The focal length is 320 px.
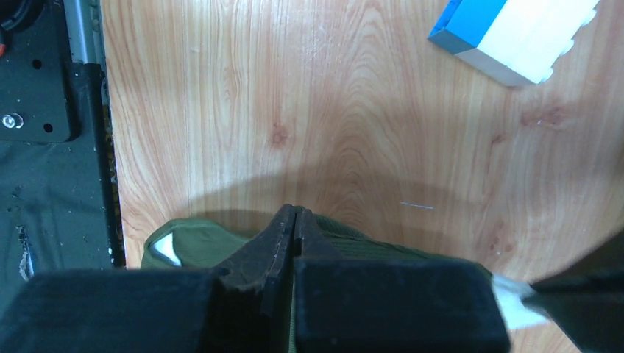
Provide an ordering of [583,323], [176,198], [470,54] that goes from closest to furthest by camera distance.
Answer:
[583,323] < [470,54] < [176,198]

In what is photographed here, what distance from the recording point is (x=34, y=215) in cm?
23.1

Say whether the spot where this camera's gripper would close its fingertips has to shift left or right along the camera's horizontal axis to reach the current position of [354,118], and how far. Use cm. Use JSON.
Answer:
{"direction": "right", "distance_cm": 3.5}

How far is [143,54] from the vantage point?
0.201 m

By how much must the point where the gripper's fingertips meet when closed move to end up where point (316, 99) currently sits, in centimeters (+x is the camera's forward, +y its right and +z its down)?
(5.3, 1.1, -6.6)

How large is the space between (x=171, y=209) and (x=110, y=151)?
61 mm

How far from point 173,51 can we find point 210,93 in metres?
0.035

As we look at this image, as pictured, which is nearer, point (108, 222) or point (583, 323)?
point (583, 323)

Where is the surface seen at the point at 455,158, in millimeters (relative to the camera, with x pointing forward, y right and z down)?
(206, 96, -11)

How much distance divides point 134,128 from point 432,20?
20.4 centimetres

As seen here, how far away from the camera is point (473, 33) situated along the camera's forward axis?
6.23 inches

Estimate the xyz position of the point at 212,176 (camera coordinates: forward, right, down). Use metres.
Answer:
(0.219, -0.067, 0.002)

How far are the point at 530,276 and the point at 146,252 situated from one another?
280 mm

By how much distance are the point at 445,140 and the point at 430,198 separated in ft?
0.132

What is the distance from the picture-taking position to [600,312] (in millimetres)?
102

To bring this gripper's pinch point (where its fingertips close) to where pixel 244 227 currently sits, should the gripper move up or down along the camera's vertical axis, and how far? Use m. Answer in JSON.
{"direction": "down", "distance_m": 0.020}

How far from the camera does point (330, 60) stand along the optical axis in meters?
0.196

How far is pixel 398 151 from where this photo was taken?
0.680ft

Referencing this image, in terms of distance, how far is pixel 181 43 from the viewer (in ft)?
0.651

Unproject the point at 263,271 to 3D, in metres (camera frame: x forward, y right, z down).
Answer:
(0.075, -0.011, 0.023)

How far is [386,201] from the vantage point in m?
0.217

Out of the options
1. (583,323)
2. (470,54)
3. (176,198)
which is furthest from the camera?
(176,198)

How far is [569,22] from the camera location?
0.154m

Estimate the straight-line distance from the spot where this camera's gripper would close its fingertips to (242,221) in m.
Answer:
0.089

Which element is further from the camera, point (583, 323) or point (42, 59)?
point (42, 59)

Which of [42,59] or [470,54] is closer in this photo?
[470,54]

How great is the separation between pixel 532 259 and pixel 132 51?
30.5 cm
